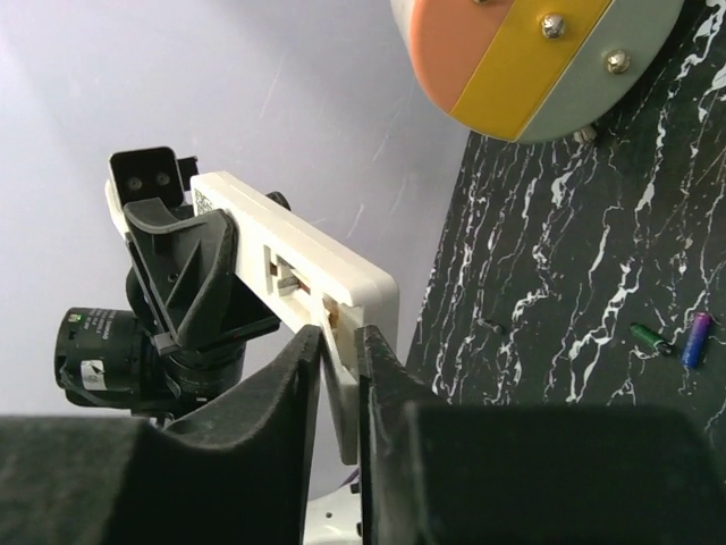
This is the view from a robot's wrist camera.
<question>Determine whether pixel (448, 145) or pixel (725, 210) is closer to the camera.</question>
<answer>pixel (725, 210)</answer>
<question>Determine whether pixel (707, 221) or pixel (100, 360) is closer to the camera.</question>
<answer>pixel (100, 360)</answer>
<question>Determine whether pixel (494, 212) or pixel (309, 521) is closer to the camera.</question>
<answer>pixel (309, 521)</answer>
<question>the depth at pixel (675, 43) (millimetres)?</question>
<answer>approx. 469 mm</answer>
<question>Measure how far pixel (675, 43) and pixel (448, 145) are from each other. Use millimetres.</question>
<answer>approx. 392 mm</answer>
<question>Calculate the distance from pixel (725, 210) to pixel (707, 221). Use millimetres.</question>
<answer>approx. 16 mm</answer>
